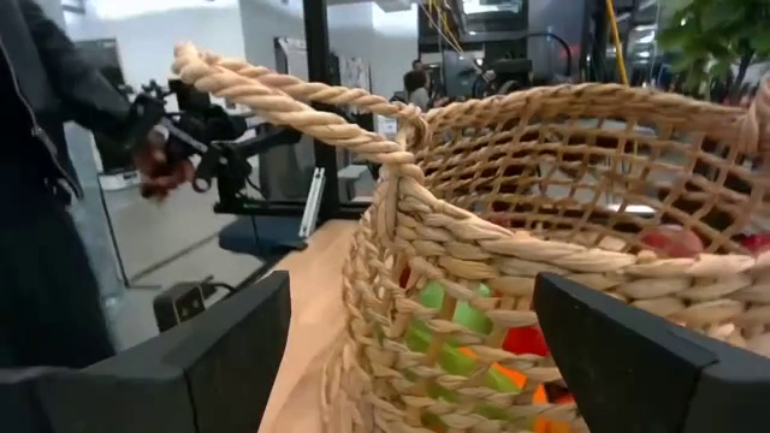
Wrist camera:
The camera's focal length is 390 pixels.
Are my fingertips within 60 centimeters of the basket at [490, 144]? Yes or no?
Yes.
